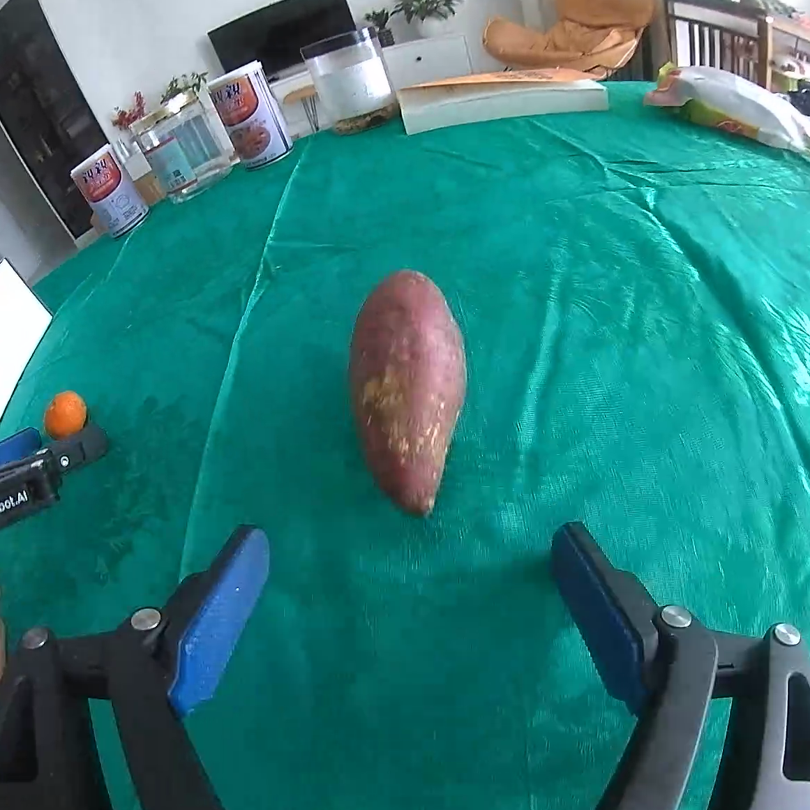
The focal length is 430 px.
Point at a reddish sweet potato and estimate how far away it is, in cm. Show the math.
Pixel: (408, 383)
Edge pixels: (350, 393), (465, 393)
Span in pixels = 465 − 350 = 115 px
Physical span ≈ 3.5 cm
Distance = focal length × physical span / span in pixels = 430 × 3.5 / 115 = 13.1 cm
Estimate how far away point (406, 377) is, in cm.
12.4
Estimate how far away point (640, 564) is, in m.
0.11
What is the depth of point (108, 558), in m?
0.15
